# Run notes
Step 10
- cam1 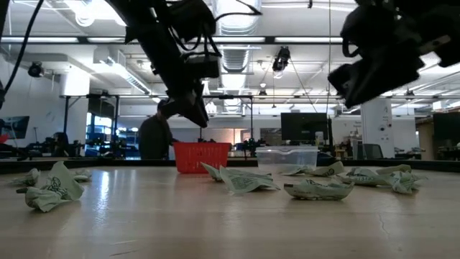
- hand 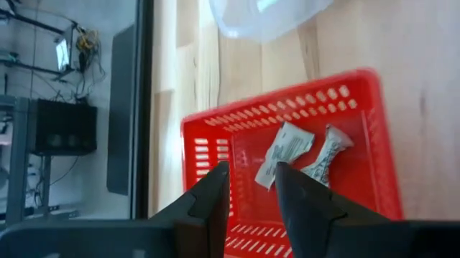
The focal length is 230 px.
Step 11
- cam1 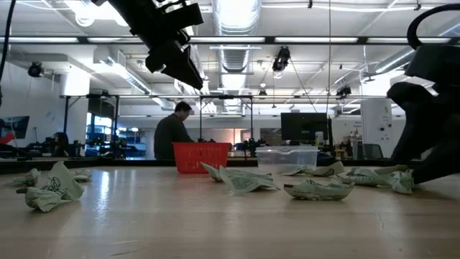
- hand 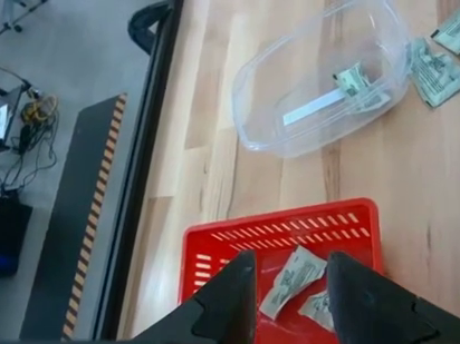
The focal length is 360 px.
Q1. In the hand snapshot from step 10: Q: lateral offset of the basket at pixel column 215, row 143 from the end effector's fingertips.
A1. Left: 1.1 in

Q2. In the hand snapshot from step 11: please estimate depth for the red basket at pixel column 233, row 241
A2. Around 11.4 in

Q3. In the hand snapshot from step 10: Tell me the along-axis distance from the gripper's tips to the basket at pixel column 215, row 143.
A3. Around 4.3 in

